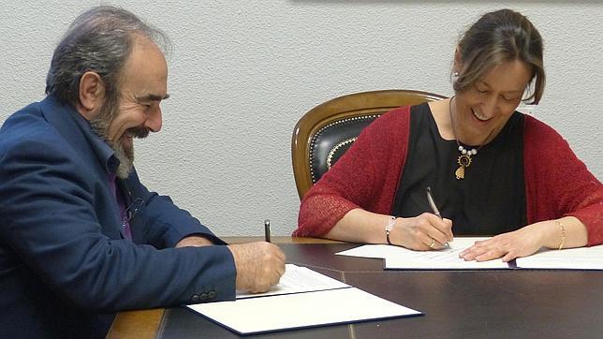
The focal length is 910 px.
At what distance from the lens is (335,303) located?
152 cm

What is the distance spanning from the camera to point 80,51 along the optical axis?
1750 mm

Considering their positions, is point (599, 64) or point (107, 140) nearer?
point (107, 140)

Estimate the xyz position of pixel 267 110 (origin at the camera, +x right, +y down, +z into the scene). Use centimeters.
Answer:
(-11, -19, 300)

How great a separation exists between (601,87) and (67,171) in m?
2.05

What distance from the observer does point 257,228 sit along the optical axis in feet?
10.1

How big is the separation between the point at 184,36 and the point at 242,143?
1.30ft

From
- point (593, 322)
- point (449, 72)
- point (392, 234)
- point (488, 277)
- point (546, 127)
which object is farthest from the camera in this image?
point (449, 72)

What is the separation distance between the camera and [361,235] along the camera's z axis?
2158 mm

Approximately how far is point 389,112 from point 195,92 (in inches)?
29.5

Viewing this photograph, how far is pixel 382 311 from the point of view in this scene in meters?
1.46

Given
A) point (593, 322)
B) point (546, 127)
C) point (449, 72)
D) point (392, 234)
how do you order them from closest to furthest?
1. point (593, 322)
2. point (392, 234)
3. point (546, 127)
4. point (449, 72)

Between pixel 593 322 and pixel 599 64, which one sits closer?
pixel 593 322

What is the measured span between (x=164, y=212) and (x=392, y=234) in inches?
21.0

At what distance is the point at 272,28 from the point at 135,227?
1.13 meters

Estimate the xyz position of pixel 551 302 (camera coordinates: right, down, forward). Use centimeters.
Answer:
(42, 22, 153)

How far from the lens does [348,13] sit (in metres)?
2.98

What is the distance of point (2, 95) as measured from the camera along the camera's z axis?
2990 mm

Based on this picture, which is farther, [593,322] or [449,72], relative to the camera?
[449,72]

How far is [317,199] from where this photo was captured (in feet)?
7.56

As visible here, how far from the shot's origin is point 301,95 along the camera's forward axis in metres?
2.99

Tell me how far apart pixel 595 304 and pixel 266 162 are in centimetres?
164

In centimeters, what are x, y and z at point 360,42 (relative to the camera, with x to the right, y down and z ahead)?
(20, -42, 299)
